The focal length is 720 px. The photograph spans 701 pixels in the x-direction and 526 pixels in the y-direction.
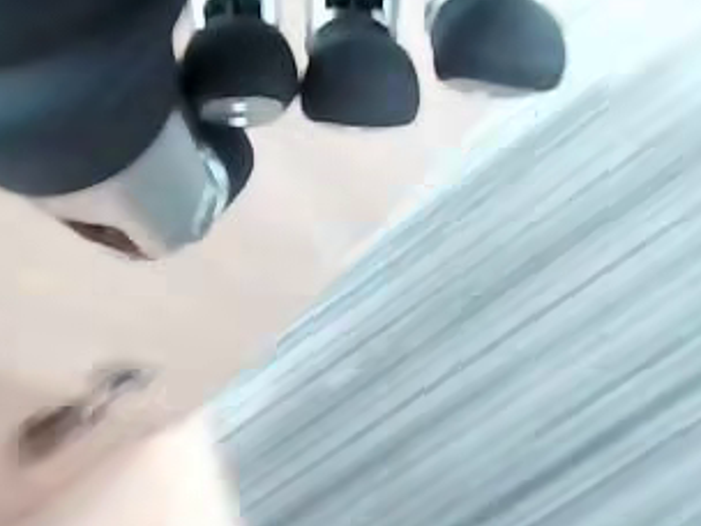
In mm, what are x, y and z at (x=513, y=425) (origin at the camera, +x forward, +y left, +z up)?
(488, -97, -100)

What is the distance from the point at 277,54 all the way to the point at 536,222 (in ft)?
1.39

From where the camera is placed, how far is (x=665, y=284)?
0.48m

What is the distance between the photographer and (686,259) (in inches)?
19.13

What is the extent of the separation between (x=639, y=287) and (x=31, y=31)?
1.550 feet

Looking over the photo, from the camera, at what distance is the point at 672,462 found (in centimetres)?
45.5

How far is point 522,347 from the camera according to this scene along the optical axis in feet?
1.65

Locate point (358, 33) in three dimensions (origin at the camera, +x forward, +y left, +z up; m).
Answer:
(0.136, -0.001, 0.043)

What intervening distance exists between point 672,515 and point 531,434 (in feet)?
0.26

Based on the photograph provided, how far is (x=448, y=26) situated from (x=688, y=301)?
1.302ft

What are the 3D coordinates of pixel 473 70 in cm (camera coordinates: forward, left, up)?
(12.7, -2.0, 3.3)

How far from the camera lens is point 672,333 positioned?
47.5 cm

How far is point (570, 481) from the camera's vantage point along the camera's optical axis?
0.47 metres

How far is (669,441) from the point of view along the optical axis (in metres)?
0.46

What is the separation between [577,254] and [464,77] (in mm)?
401

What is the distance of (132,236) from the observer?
10.5 centimetres

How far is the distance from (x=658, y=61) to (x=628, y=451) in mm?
254

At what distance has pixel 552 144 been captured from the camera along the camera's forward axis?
0.54 m
